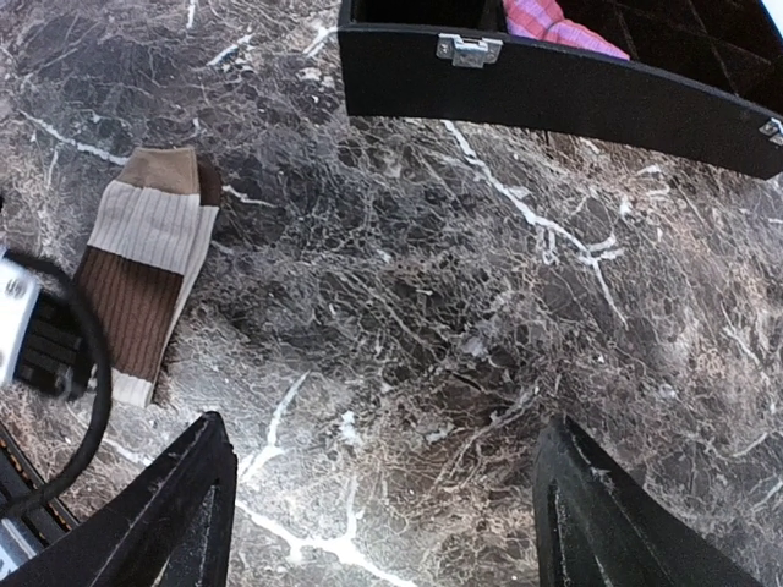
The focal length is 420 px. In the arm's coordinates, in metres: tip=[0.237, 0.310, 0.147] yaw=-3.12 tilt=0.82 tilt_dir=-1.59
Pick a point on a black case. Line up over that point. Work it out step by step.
Black case: at (697, 97)
Going straight down, the gripper lands at: (374, 406)
Error right in the picture: about 0.186 m
Error up in the picture: about 0.162 m
Picture right, in the arm's axes = (cos(yaw), sin(yaw)) = (cos(-3.12), sin(-3.12)) = (-1.000, -0.022)
Picture up, in the arm's axes = (-sin(yaw), cos(yaw)) = (0.022, -1.000)
Move = error right * picture right + error up * picture up = 0.186 * (-1.000, -0.022) + 0.162 * (0.022, -1.000) = (-0.182, -0.166) m
Target = tip + move = (0.237, 0.310) + (-0.182, -0.166) = (0.055, 0.144) m
Length of the move = sqrt((-0.182)^2 + (-0.166)^2) = 0.246 m
Lined up before moving (within 0.02 m)? 0.246 >= 0.02, so no
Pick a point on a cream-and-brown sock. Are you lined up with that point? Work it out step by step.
Cream-and-brown sock: at (148, 245)
Going straight down, the gripper lands at: (374, 406)
Error right in the picture: about -0.139 m
Error up in the picture: about 0.089 m
Picture right, in the arm's axes = (cos(yaw), sin(yaw)) = (cos(-3.12), sin(-3.12)) = (-1.000, -0.022)
Picture up, in the arm's axes = (-sin(yaw), cos(yaw)) = (0.022, -1.000)
Move = error right * picture right + error up * picture up = -0.139 * (-1.000, -0.022) + 0.089 * (0.022, -1.000) = (0.141, -0.086) m
Target = tip + move = (0.237, 0.310) + (0.141, -0.086) = (0.378, 0.224) m
Length of the move = sqrt(0.141^2 + (-0.086)^2) = 0.165 m
Lined up (within 0.02 m)? 0.165 >= 0.02, so no
